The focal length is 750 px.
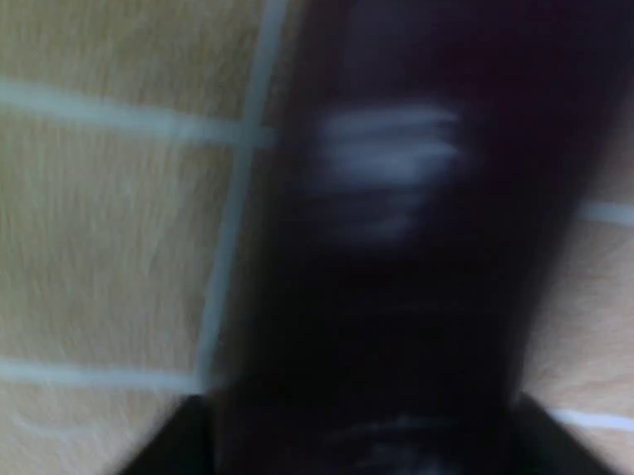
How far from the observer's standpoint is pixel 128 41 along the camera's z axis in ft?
0.31

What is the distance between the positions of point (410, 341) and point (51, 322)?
5.5 cm

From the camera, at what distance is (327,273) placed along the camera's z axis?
0.10 meters

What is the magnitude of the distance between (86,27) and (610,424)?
10.6 cm

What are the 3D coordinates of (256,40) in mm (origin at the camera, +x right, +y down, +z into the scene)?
(-8, -26, 98)

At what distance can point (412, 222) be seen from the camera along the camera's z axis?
0.320 feet

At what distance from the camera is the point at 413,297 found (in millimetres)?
100

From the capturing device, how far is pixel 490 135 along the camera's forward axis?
0.321ft

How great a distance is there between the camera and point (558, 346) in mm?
120

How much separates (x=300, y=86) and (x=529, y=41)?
0.098 feet

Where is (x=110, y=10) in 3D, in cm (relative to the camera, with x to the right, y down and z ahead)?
(-2.5, -2.8, 9.4)

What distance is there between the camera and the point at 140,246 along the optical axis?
0.356ft

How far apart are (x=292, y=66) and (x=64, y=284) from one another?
4.7cm

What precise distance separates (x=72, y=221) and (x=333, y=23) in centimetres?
4.6

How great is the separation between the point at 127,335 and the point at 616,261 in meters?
0.08

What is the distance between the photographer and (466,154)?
0.10 meters

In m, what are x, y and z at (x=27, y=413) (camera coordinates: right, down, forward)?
(-0.046, 0.028, 0.120)

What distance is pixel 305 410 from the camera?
10.2 centimetres
